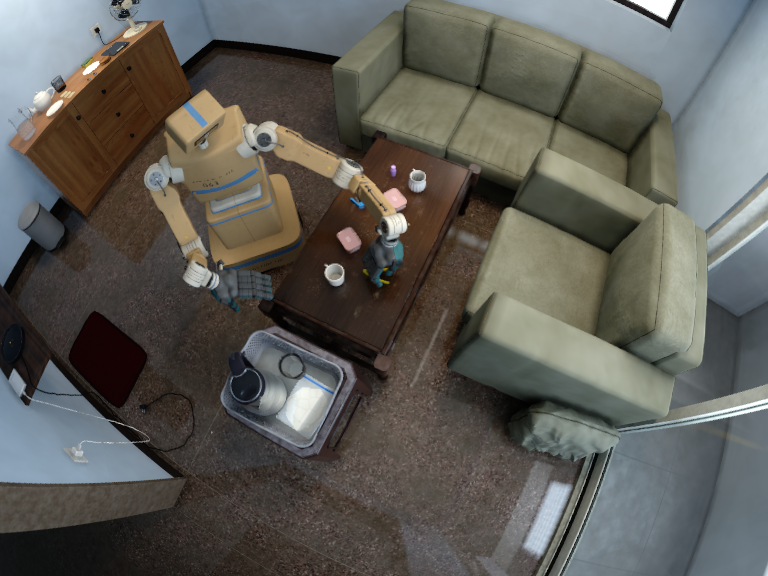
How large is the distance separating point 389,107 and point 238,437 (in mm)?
1968

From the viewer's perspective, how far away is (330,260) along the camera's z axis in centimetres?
157.9

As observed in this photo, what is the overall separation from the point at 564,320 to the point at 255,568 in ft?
6.115

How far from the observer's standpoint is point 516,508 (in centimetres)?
153.0

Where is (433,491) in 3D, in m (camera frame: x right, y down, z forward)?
(0.231, 0.950, 1.579)

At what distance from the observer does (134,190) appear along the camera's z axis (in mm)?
2299

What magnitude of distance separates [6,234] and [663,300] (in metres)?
3.899

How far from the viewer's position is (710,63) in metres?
1.323

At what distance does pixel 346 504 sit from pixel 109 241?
225.9 centimetres

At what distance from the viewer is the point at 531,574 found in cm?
138.2

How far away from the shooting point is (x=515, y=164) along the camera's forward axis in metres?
1.861

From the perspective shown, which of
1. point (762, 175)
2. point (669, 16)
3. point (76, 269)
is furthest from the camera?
point (76, 269)

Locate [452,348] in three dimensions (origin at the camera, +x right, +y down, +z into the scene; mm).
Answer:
(343, 303, 1855)

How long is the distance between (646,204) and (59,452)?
2.645 m

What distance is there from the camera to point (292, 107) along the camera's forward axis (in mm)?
2568

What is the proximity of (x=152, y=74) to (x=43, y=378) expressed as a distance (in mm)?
2268

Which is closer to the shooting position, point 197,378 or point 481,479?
point 481,479

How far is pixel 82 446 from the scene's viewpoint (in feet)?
3.651

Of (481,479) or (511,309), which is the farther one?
(481,479)

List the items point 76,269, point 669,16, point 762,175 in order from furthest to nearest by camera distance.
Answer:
point 76,269
point 669,16
point 762,175

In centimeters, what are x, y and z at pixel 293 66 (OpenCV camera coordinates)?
(-77.8, -190.4, 280.1)

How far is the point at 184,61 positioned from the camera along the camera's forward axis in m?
2.788
